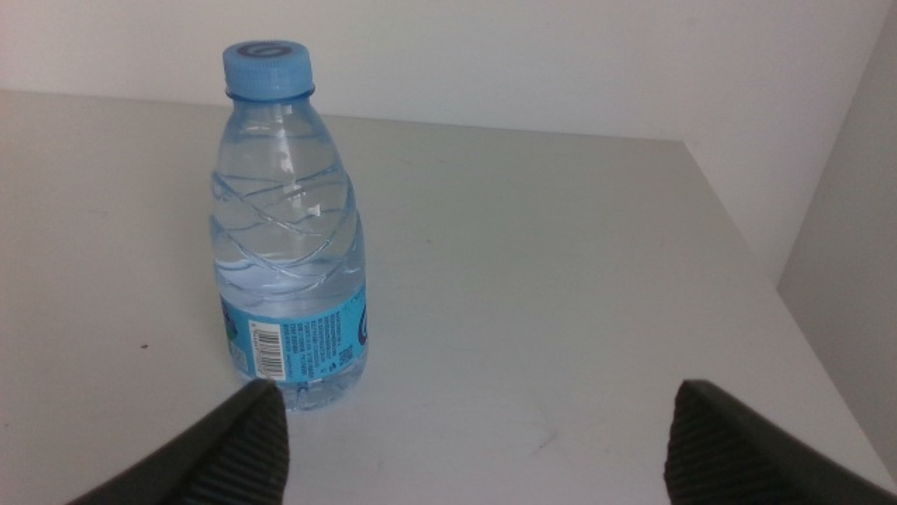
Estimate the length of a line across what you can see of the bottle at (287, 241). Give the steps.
Real size ≈ 16.3 cm
Endpoints: (263, 41), (307, 409)
Size in the image = √((307 − 263)² + (409 − 41)²) = 371 px
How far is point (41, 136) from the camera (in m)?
0.549
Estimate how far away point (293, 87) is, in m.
0.228
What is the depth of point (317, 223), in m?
0.255
